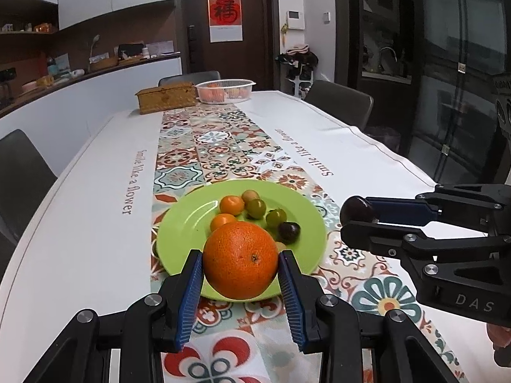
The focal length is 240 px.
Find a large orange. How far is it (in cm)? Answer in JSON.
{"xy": [239, 253], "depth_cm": 10.7}
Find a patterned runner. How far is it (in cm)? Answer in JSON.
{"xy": [239, 377], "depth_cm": 16.3}
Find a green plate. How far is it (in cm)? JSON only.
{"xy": [184, 225], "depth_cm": 31.2}
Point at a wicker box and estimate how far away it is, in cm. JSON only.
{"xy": [174, 95], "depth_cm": 89.5}
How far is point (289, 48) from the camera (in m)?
1.97
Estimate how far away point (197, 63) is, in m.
2.04
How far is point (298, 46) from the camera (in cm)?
189.8
